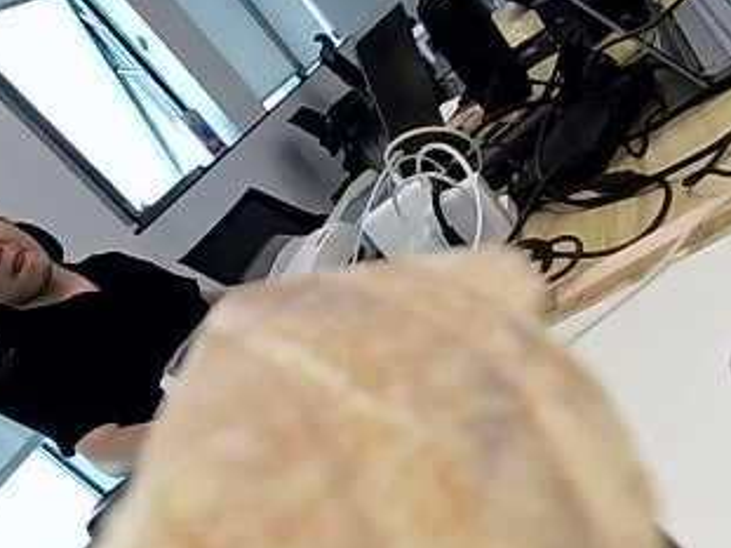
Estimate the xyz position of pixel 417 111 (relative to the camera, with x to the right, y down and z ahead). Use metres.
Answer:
(0.075, -0.232, 1.060)

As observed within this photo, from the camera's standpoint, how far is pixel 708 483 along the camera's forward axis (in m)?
0.298

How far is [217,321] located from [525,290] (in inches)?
1.75

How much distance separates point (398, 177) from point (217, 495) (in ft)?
2.040

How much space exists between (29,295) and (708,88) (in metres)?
1.046

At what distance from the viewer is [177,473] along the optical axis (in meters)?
0.073

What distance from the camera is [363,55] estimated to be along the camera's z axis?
1.040 meters

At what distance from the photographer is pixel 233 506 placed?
0.068 m

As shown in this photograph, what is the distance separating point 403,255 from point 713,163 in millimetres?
272

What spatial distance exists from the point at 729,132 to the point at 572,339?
221mm

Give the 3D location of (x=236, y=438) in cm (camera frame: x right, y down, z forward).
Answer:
(-1.4, 1.7, 7.4)

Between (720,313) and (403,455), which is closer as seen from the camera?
(403,455)

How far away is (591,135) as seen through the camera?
0.704 m

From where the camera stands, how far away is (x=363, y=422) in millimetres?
74

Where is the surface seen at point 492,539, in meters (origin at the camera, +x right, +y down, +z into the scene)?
(0.012, 0.024, 0.062)

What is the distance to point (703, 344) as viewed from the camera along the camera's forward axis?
37.1 cm

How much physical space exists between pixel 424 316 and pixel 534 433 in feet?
0.072

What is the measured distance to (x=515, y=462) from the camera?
0.071 m

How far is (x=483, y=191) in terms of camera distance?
2.036 feet
